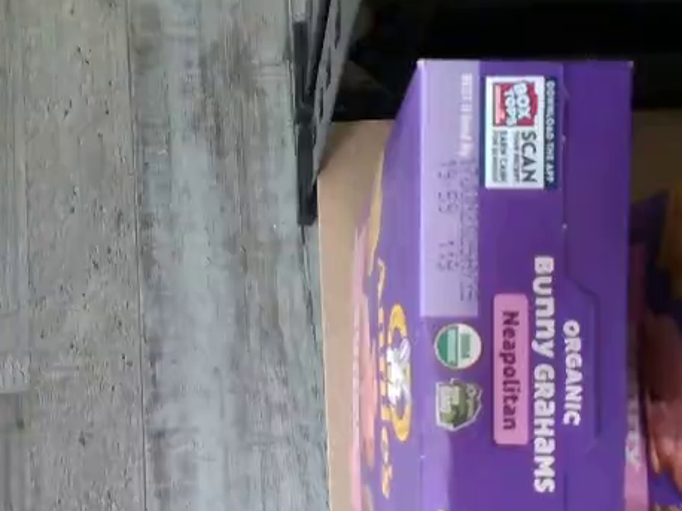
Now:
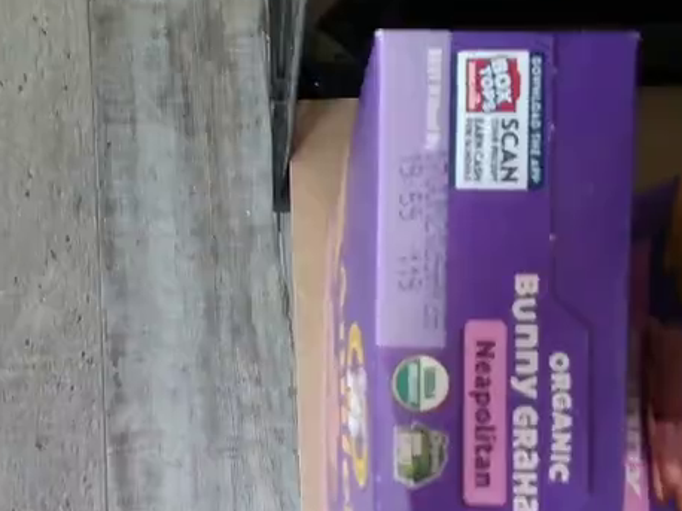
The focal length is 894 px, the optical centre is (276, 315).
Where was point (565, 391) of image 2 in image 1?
[576, 352]
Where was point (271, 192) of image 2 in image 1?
[297, 207]
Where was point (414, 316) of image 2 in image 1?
[452, 291]
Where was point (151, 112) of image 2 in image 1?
[185, 135]
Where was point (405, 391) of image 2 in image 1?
[445, 352]
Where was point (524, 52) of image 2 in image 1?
[541, 78]
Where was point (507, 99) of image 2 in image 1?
[526, 115]
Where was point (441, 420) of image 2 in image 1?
[475, 376]
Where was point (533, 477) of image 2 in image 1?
[551, 422]
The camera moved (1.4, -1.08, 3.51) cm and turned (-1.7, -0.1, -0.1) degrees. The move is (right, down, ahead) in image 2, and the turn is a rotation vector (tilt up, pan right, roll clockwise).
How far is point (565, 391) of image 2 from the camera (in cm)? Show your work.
Same point in image 1: (576, 352)
Lens distortion: small
Corrected for the turn = (576, 352) rotated by (1.7, 0.1, 0.1) degrees = (577, 326)
Shift in y = 326 - 391 = -65 px
Pixels from centre = 326 - 315 = 11 px
Depth = (focal length * move down - pixels from centre * move ahead) / shift = (894 * (-1.08) - 11 * 3.51) / (-65) = (-965.52 - 38.61) / (-65) = -1004.13 / (-65) = 15.4 cm
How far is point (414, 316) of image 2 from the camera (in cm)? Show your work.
Same point in image 1: (452, 291)
Lens distortion: small
Corrected for the turn = (452, 291) rotated by (1.7, 0.1, 0.1) degrees = (454, 265)
Shift in y = 265 - 316 = -51 px
Pixels from centre = 265 - 315 = -50 px
Depth = (focal length * move down - pixels from centre * move ahead) / shift = (894 * (-1.08) - (-50) * 3.51) / (-51) = (-965.52 - (-175.5)) / (-51) = -790.02 / (-51) = 15.5 cm
